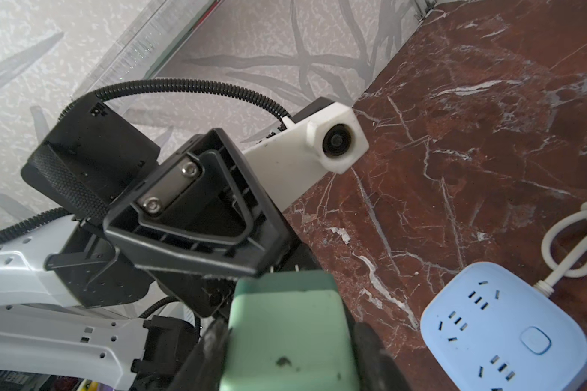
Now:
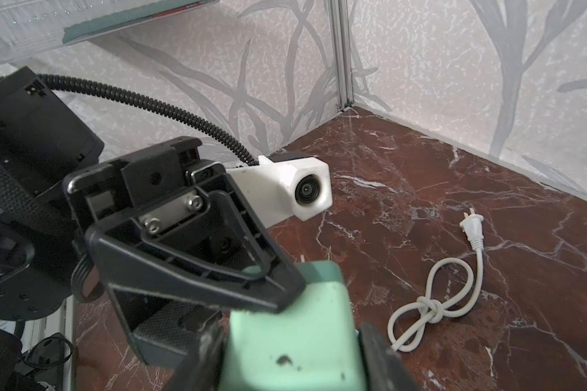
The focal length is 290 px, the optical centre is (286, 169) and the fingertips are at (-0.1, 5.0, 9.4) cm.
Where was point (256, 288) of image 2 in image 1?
[241, 252]
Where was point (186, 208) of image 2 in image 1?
[185, 178]
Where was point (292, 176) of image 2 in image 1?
[313, 134]
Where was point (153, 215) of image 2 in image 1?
[151, 194]
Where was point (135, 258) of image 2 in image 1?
[132, 242]
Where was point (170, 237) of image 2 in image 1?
[169, 213]
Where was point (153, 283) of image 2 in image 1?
[157, 261]
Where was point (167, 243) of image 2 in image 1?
[164, 221]
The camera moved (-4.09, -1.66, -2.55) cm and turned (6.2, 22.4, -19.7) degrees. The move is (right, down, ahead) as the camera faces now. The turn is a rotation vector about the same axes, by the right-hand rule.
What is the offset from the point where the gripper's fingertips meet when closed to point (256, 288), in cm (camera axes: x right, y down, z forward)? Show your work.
Same point in image 1: (241, 252)
Lens distortion: small
With the camera's turn undone = (241, 252) rotated by (-6.2, -22.4, 19.7) degrees = (68, 258)
Disparity in x = 68 - 256 = -188 px
Pixels from centre = 68 - 286 = -218 px
Depth = (focal length * move right - pixels from centre * move ahead) / disparity = (290 * (-4.09) - (-218) * (-2.55)) / (-188) = (-1186.1 - 555.9) / (-188) = -1742 / (-188) = 9.3 cm
Right of the camera ~ -1.0 cm
Down from the camera ~ 3.6 cm
From the fingertips = (right, down, depth) - fingertips = (-1.0, 3.6, 9.3) - (-0.1, 5.0, 9.4) = (-0.9, -1.4, -0.1) cm
Is that point where the fingertips would close? maybe
